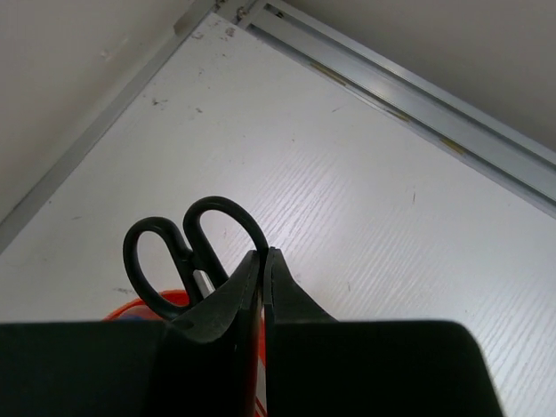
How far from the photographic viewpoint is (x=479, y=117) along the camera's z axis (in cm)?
32.2

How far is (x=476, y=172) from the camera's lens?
0.970ft

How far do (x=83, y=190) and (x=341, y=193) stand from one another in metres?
0.237

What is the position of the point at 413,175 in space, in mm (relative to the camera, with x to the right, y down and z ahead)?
(116, -28, 300)

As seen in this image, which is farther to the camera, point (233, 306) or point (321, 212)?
point (321, 212)

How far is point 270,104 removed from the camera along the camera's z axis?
0.329m

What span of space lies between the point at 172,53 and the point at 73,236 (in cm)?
20.2

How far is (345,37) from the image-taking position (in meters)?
0.357

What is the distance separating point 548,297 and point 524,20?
20.5cm

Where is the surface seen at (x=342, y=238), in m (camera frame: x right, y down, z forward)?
(0.054, 0.025, 0.293)

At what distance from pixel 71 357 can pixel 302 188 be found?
280 mm

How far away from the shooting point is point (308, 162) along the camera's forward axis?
312mm

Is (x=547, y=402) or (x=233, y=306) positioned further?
(x=547, y=402)

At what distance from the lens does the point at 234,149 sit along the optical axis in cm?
32.1

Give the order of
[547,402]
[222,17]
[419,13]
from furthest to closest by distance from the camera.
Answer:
1. [222,17]
2. [419,13]
3. [547,402]

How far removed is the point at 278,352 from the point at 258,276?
0.081 metres

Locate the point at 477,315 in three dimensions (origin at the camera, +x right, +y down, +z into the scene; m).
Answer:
(0.155, 0.083, 0.269)

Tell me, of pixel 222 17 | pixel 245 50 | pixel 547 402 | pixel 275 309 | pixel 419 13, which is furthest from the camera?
pixel 222 17

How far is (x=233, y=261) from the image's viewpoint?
0.973 feet

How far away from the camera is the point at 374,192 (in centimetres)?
30.0

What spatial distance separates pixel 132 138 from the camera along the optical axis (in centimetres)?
33.4

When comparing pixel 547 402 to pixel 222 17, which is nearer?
pixel 547 402

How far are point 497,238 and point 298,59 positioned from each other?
0.248m
